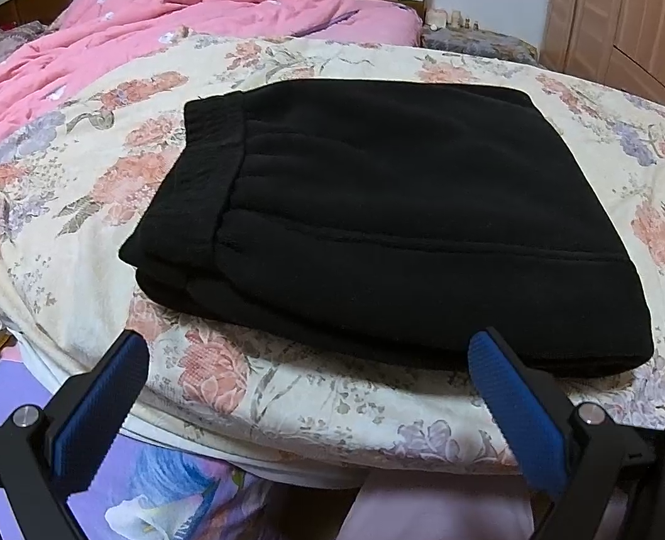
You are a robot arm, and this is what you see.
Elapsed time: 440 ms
Query: camera to the pants near <394, 213> longer than camera to the spot at <56, 312>?
Result: No
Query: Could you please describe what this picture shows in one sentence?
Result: A folded black garment with an elastic waistband lies on a floral-patterned cloth, with two gripper fingers in the foreground and pink bedding behind.
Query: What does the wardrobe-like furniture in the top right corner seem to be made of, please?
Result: Wood or a wood-like material
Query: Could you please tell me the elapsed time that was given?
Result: The elapsed time given is 440 ms.
Query: please estimate depth for the spot at <169, 293>
Answer in a sentence.
Result: The depth of the spot at <169, 293> is 220 mm.
Query: If I drew a straight line from the pants near <394, 213> to the spot at <56, 312>, how long would it be? Reply in plain English.
Result: Straight-line distance, the pants near <394, 213> to the spot at <56, 312>: 239 mm.
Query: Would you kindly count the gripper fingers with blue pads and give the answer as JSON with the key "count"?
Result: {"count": 2}
